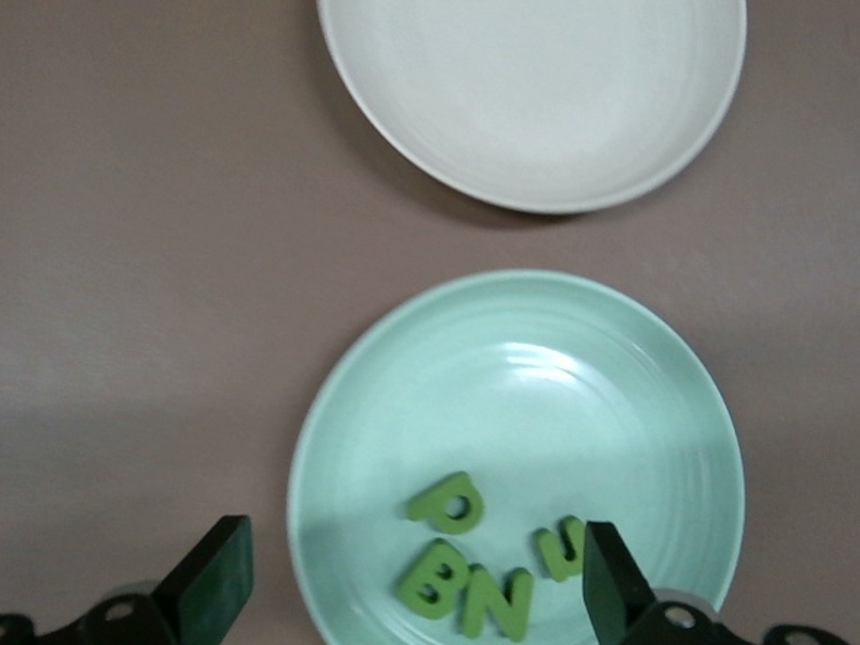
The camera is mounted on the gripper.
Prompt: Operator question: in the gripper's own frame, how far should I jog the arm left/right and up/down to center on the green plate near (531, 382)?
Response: It's 4.6 centimeters right and 3.2 centimeters up in the gripper's frame.

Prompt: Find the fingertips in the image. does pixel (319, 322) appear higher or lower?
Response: In the image, pixel (319, 322) appears higher than the fingertips.

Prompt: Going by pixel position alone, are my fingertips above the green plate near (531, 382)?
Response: No.

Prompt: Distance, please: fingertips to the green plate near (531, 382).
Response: Around 11.4 centimeters, I'd say.

